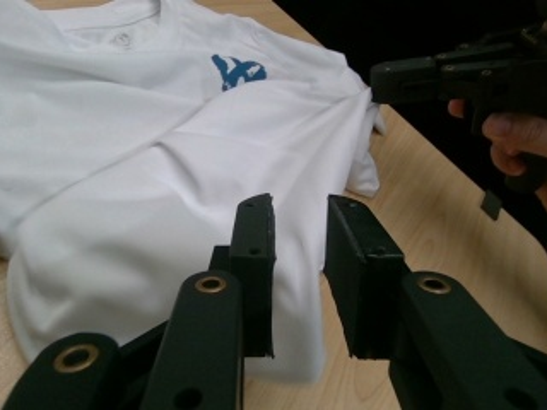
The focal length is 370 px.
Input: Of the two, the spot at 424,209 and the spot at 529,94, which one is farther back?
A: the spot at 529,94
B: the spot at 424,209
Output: B
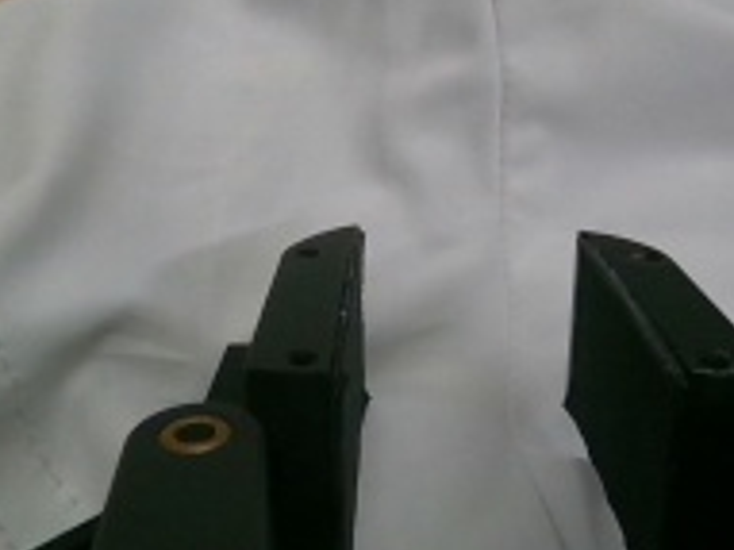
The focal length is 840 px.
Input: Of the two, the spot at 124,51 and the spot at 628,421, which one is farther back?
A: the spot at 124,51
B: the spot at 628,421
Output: A
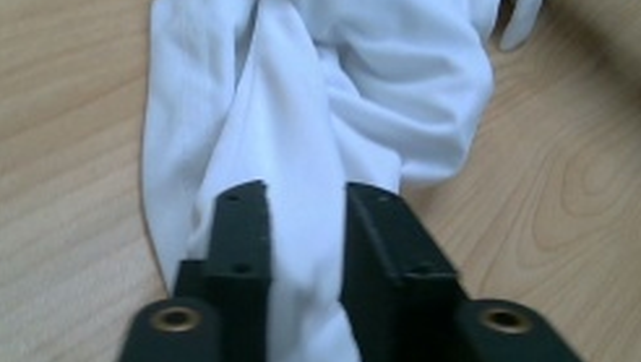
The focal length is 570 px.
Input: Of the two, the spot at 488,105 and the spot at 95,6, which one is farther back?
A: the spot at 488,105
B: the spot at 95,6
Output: A
